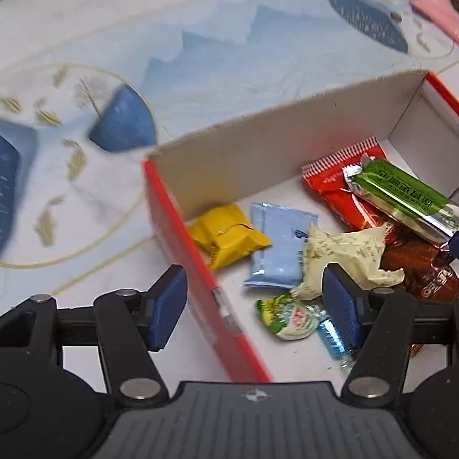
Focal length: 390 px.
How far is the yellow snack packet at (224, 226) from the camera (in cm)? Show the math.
Physical span ≈ 4.7 cm
Edge pixels: (216, 207), (240, 259)
Span in the image = √((240 - 216)² + (259 - 207)²) = 57 px
Distance from the camera = focal length · physical span / span in the image = 390 · 4.7 / 57 = 32.2 cm
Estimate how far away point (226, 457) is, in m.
0.045
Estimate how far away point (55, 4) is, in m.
0.473
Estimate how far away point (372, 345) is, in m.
0.075
